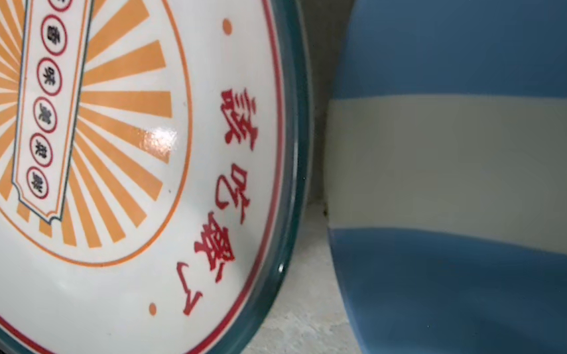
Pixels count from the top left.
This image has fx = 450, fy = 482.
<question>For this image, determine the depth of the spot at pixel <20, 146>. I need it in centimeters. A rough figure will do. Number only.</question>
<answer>16</answer>
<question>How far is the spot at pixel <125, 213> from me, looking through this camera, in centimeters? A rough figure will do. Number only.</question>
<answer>14</answer>
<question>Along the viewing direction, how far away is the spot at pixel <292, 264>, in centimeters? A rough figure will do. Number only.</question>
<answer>13</answer>
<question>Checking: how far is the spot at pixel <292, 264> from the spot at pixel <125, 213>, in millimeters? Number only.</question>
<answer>56</answer>
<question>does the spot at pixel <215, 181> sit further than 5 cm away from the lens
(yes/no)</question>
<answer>yes</answer>
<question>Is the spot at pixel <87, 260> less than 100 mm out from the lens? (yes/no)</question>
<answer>no</answer>
